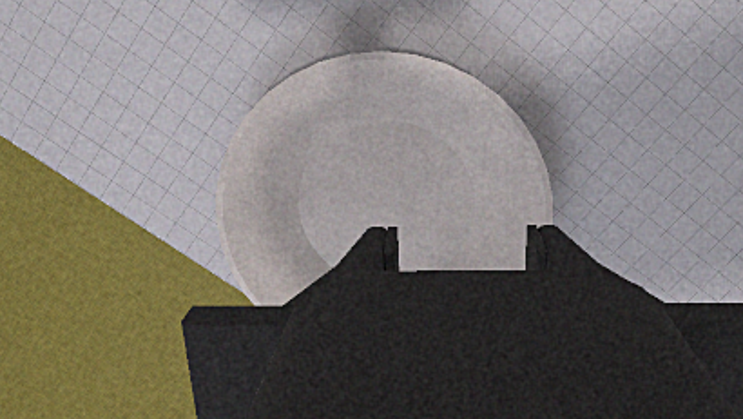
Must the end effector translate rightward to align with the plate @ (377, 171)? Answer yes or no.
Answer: No.
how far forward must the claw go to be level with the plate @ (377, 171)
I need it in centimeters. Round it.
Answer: 13 cm.
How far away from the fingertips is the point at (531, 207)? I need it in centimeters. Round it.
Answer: 13 cm.
